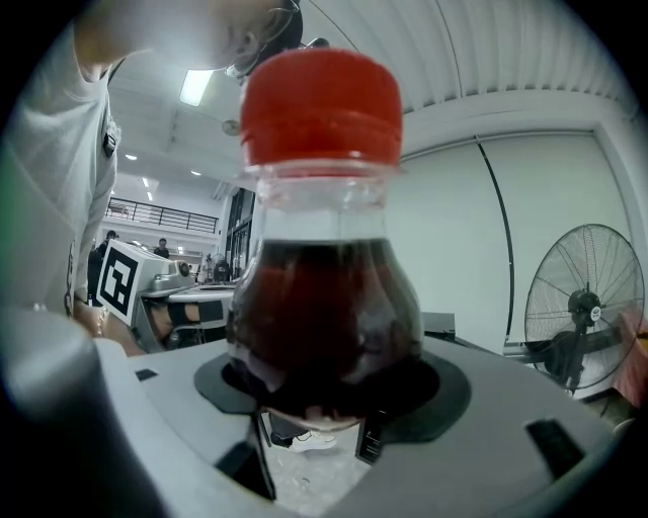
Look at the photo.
Operator: what depth is point column 400, row 250 at
Robot: About 1.45 meters
Operator: what depth is the bottle at column 324, row 293 at
Robot: About 0.07 meters
Operator: what depth is point column 408, row 154 at
Robot: About 1.38 meters
